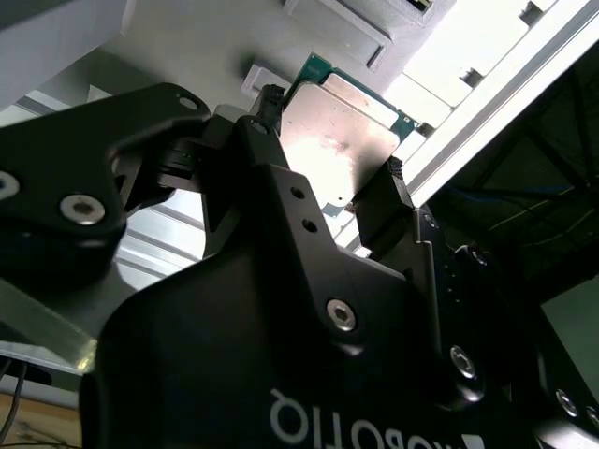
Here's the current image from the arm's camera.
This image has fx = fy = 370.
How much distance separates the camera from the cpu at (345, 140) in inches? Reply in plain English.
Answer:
It's about 6 in away.
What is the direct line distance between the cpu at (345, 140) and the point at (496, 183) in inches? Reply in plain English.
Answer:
Just about 48 in.
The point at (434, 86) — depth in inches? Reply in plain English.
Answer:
I'd estimate 9 in.
